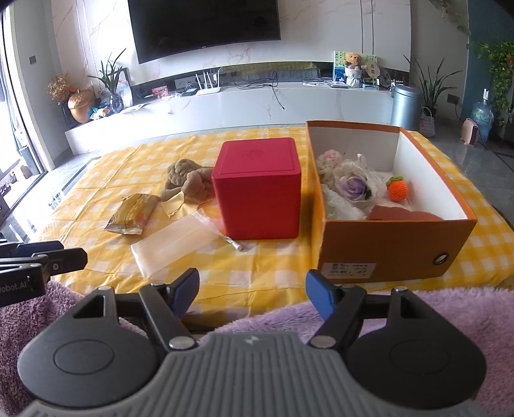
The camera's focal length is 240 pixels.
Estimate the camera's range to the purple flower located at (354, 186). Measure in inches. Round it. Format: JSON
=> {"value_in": 14}
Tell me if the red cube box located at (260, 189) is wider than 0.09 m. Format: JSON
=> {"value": true}
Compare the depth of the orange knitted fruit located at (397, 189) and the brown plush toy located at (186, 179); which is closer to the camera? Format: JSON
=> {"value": "orange knitted fruit"}
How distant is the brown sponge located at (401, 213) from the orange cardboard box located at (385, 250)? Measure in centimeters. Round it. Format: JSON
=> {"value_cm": 11}
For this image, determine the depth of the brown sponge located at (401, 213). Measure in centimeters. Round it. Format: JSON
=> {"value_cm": 32}
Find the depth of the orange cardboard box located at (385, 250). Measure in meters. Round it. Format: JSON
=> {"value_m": 0.25}
